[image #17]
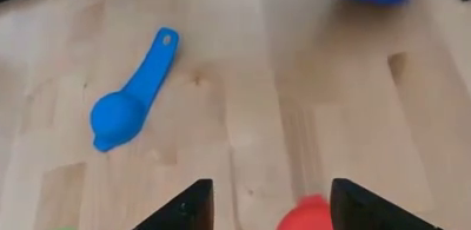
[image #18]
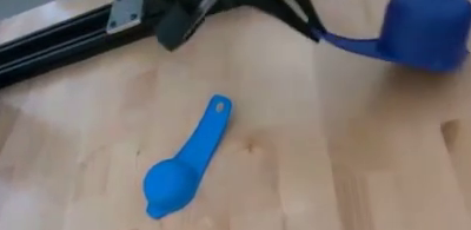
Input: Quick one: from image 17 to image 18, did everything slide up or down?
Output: Down
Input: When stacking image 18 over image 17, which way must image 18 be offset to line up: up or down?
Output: Up
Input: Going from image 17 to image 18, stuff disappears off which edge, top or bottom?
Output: Bottom
